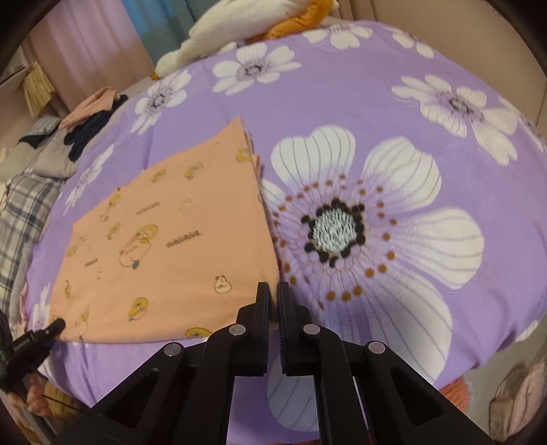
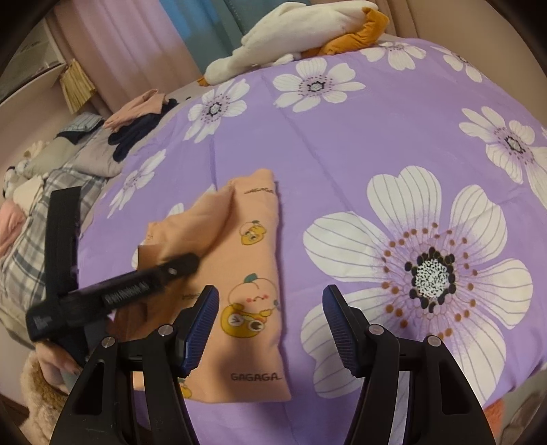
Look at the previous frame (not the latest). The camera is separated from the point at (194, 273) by 143 millimeters.
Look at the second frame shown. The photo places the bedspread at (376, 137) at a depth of 250 millimeters.
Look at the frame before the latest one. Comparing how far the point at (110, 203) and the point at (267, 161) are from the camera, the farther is the point at (110, 203).
